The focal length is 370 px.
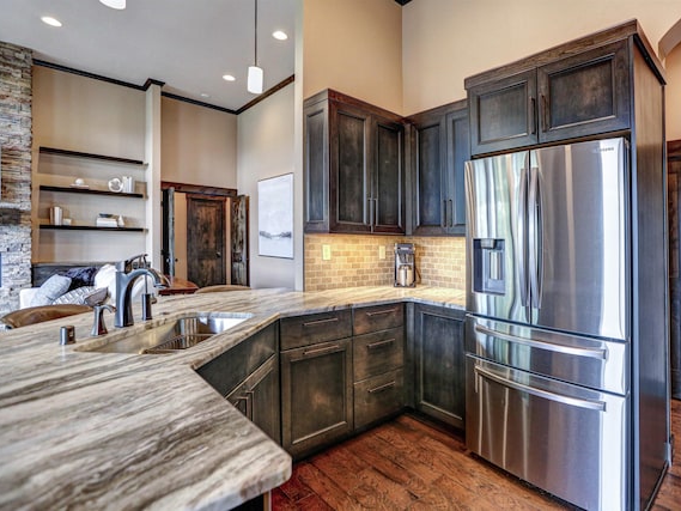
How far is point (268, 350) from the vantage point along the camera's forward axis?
6.75 feet

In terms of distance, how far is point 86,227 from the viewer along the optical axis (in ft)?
18.2

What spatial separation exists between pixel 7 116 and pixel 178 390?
5.97 m

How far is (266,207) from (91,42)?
300cm

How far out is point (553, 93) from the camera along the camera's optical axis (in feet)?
6.53

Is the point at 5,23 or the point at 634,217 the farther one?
the point at 5,23

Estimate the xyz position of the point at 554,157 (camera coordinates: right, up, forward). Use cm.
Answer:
(112, 51, 186)

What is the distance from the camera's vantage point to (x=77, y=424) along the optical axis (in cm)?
82

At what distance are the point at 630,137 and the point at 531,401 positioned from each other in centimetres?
144

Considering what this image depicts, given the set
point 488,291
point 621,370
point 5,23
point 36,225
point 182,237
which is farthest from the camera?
point 182,237

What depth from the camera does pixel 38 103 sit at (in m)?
5.36

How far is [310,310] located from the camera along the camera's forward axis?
2.30 meters

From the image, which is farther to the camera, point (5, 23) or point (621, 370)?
point (5, 23)

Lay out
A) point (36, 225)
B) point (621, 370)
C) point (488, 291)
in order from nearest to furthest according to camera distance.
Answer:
point (621, 370) → point (488, 291) → point (36, 225)

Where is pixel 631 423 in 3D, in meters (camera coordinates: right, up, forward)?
(1.41, -0.81, 1.72)

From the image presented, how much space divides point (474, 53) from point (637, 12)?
3.80 feet

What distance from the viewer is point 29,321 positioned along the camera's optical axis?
2553 millimetres

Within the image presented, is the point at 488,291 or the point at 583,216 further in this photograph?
the point at 488,291

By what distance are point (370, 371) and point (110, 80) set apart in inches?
239

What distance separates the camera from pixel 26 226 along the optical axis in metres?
5.10

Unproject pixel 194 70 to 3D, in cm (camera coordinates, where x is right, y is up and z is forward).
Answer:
(-210, 269, 541)

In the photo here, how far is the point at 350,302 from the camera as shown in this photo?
254 cm

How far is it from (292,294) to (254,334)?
0.98 metres
